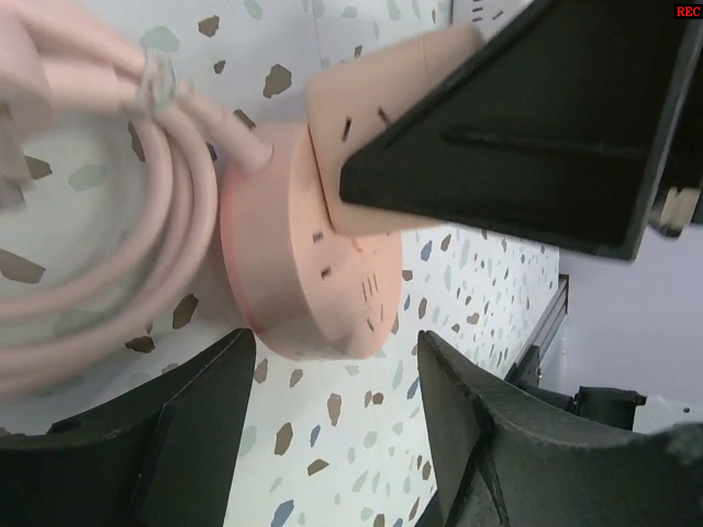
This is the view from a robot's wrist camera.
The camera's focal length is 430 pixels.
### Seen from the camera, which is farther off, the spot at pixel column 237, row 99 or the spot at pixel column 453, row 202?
The spot at pixel column 237, row 99.

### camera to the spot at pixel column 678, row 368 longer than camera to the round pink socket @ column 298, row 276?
Yep.

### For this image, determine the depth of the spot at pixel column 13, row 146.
9.4 centimeters.

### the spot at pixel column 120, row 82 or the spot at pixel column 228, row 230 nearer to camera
The spot at pixel column 120, row 82.

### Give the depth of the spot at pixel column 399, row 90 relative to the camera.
12.1 centimeters.

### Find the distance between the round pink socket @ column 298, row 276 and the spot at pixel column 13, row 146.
7.5 centimeters.

